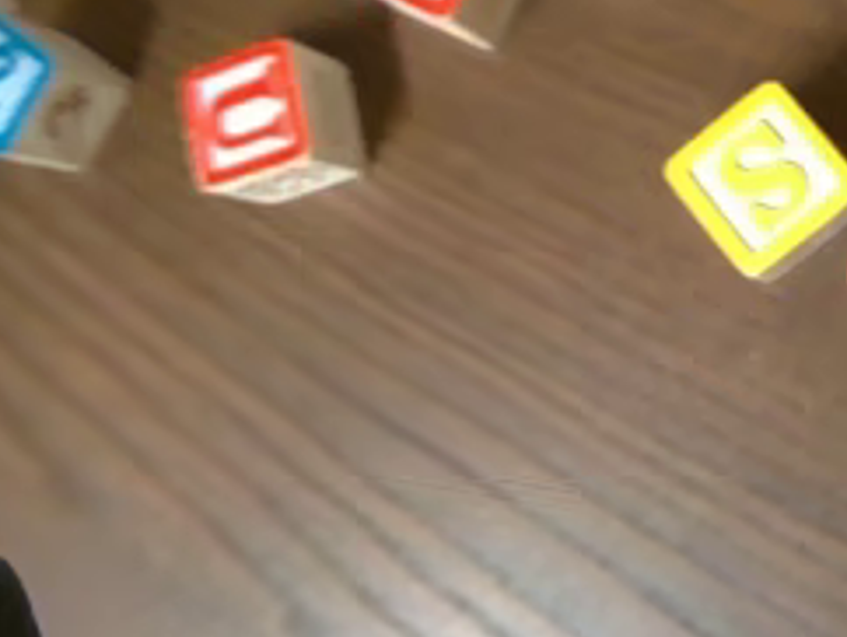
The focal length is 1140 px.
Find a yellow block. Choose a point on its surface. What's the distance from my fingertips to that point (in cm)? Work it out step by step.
Where the fingertips would meet: at (567, 622), depth ≈ 9.5 cm
Yellow block: at (764, 180), depth ≈ 22.8 cm
Forward = object depth − fingertip depth = 22.8 − 9.5 = 13.3 cm
Right of the fingertips ≈ 3.9 cm
Down from the fingertips ≈ -4.0 cm
Total distance = √(forward² + right² + down²) = √(13.3² + 3.9² + (-4.0)²) = 14.4 cm
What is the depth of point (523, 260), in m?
0.274
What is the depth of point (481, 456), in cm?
27.2
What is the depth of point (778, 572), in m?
0.249
